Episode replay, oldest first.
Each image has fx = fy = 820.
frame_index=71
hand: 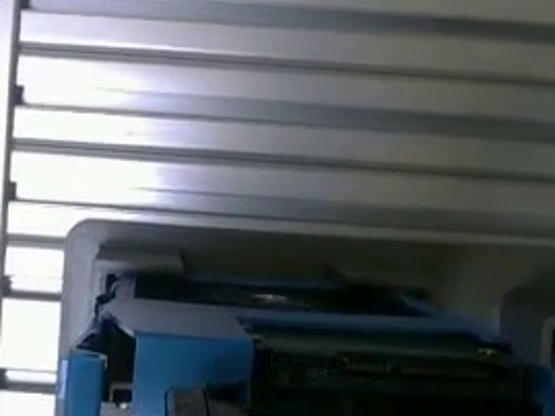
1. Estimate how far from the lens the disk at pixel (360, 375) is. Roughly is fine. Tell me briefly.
0.19 metres.
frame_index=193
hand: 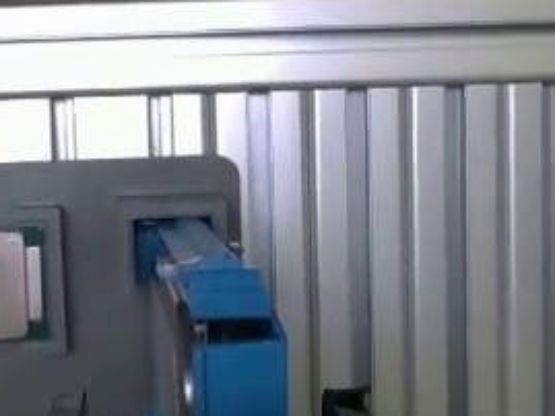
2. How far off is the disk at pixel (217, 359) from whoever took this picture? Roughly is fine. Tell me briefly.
I'd estimate 0.18 metres.
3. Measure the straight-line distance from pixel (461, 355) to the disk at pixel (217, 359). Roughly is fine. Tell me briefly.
About 0.20 metres apart.
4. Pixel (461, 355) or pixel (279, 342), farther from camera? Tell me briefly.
Pixel (461, 355).
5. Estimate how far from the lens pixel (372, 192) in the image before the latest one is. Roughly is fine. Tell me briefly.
Looks like 0.35 metres.
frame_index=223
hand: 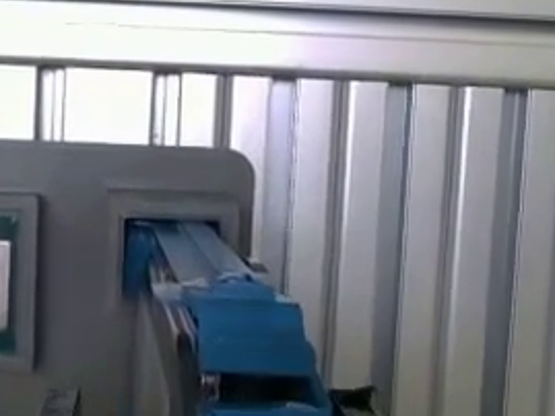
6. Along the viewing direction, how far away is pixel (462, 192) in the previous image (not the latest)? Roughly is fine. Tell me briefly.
Approximately 0.35 metres.
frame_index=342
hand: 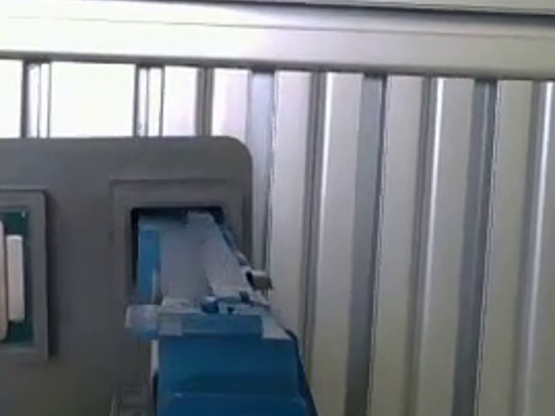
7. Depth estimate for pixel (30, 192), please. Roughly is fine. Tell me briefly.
Estimated at 0.26 metres.
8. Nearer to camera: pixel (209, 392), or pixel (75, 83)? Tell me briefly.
Pixel (209, 392).
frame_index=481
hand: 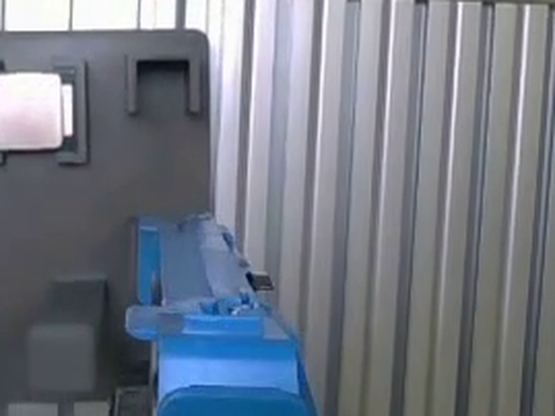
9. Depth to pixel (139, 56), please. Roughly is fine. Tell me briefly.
Close to 0.44 metres.
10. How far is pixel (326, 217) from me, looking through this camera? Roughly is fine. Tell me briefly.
Its depth is about 0.49 metres.
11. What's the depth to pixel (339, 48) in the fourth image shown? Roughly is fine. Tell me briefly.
Close to 0.29 metres.
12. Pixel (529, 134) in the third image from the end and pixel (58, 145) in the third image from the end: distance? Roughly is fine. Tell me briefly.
Around 0.16 metres, point to point.
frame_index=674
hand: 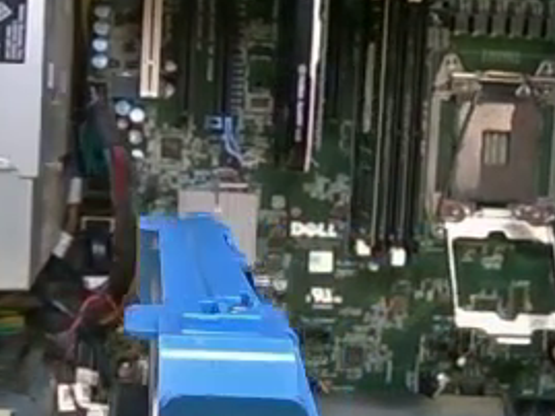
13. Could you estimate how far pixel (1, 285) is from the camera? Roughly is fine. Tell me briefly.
Depth: 0.30 metres.
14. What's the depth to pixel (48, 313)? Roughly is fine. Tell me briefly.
The depth is 0.40 metres.
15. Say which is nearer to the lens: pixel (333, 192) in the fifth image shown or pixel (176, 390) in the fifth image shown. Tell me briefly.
I'd say pixel (176, 390) in the fifth image shown.
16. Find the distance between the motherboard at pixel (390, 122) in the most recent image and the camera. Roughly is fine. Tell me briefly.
It's 0.47 metres away.
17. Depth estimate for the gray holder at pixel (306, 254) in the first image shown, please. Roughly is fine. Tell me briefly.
It's 0.34 metres away.
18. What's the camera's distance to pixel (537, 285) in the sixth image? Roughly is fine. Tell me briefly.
Maybe 0.50 metres.
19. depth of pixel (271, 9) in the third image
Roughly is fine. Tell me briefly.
0.28 metres.
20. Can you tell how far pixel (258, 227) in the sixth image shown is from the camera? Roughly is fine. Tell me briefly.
Maybe 0.47 metres.
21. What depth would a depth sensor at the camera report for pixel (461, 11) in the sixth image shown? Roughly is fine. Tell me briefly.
I'd say 0.48 metres.
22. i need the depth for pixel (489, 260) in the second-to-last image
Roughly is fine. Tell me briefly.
0.51 metres or so.
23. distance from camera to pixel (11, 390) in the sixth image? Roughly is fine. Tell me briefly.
It's roughly 0.35 metres from the lens.
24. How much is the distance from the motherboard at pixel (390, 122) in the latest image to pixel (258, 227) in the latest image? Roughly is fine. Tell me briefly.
I'd say 0.09 metres.
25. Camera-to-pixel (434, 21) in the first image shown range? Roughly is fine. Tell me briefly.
I'd say 0.34 metres.
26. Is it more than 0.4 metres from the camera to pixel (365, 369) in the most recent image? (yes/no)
Yes
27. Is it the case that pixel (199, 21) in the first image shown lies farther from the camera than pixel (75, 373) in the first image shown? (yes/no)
Yes
